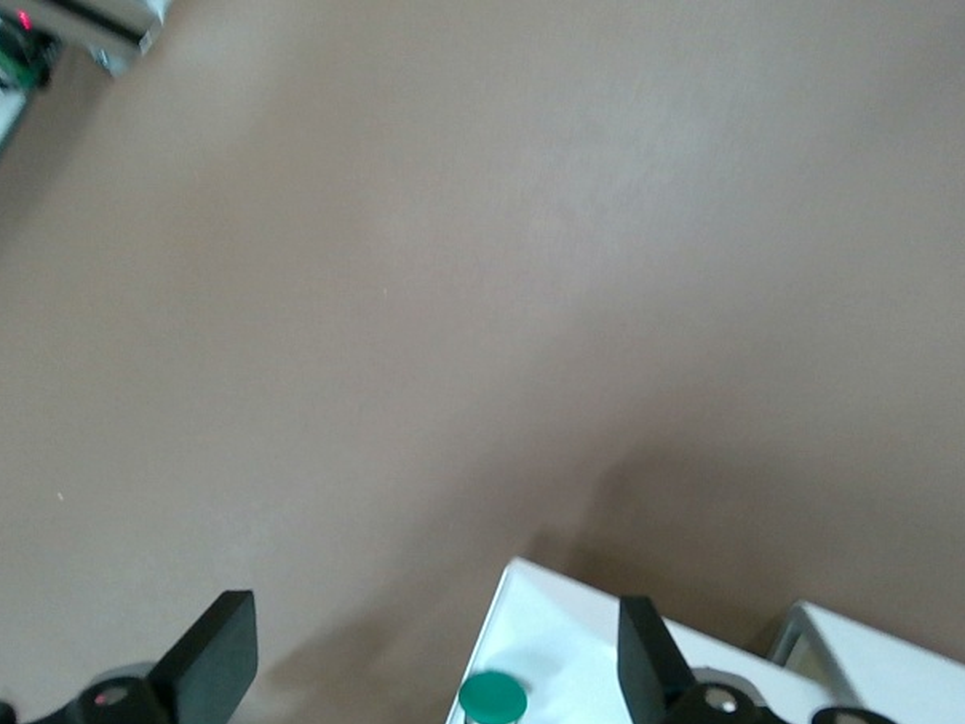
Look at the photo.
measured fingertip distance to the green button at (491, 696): 9 inches
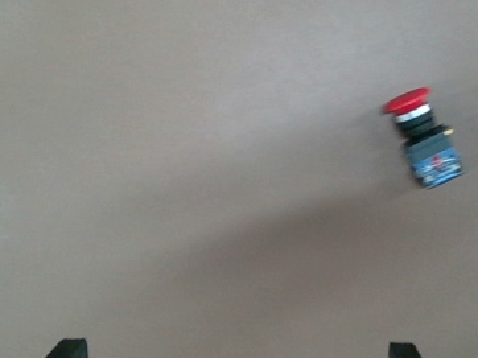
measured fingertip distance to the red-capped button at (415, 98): 12 inches
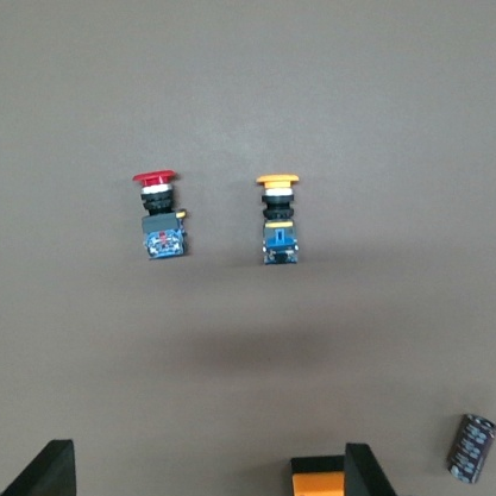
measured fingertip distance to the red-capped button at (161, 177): 12 inches
